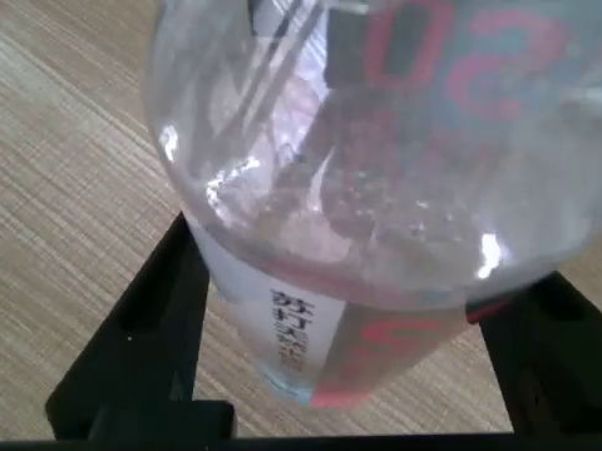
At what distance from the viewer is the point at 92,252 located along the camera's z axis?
0.189m

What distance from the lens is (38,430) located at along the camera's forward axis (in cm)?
16.3

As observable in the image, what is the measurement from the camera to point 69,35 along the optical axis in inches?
8.86

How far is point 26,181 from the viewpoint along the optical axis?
0.640 ft

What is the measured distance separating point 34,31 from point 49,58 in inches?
0.78

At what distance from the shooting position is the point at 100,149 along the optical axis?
206mm

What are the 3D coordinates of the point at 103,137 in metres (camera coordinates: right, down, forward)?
(-0.102, -0.046, 0.208)

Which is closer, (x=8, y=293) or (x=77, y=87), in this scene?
(x=8, y=293)

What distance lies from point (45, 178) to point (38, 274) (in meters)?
0.048

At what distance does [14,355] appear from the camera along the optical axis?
171 millimetres

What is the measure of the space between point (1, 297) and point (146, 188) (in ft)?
0.257

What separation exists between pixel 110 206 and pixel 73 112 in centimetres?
5.8

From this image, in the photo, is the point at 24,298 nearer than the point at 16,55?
Yes

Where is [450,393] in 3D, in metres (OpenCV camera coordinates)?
(0.070, 0.079, 0.193)

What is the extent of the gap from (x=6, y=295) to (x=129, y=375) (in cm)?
14.7

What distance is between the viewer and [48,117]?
0.681 feet

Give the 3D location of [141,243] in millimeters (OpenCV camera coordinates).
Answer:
(-76, 9, 193)

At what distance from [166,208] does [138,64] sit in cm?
8.8

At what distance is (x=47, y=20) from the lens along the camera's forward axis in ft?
0.741

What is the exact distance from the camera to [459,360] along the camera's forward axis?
19.8cm
